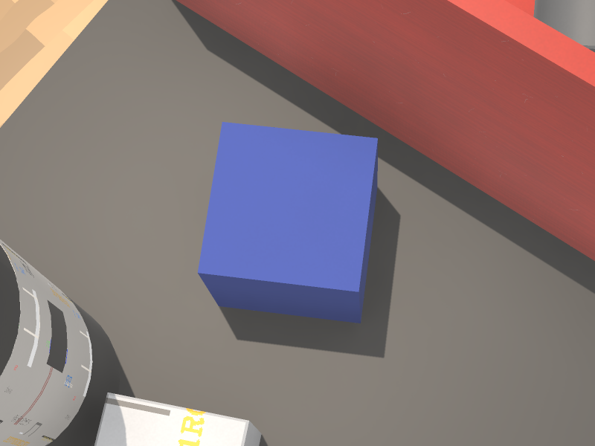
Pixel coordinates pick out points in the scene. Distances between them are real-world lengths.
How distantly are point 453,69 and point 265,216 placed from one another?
0.239ft

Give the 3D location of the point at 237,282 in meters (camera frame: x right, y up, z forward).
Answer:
(-0.018, -0.018, 0.356)

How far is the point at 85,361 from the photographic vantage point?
1.138 ft

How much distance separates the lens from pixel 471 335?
390 millimetres

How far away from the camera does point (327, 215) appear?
0.353 m

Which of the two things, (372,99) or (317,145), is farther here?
(372,99)

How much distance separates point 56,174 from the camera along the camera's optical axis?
415 millimetres

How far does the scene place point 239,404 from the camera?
388 mm

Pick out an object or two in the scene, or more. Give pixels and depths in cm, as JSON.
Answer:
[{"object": "cube", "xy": [290, 221], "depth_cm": 35.4}]

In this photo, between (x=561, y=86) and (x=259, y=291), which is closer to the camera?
(x=561, y=86)

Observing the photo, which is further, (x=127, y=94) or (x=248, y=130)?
(x=127, y=94)

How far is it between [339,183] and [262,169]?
0.96 inches

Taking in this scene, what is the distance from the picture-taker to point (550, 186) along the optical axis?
0.361 metres

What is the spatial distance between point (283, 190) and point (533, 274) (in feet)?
0.317

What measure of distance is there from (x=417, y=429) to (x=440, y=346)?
2.9 centimetres

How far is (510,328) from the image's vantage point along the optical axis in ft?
1.278

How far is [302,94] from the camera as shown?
418mm

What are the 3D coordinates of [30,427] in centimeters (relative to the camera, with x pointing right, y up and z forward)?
(-7.4, -5.7, 32.2)
